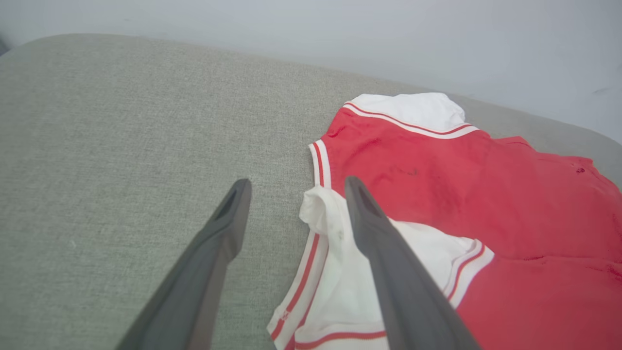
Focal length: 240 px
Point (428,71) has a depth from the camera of 21 inches.
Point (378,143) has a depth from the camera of 10 inches.
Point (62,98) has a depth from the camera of 8 inches.
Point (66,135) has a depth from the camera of 8 inches.
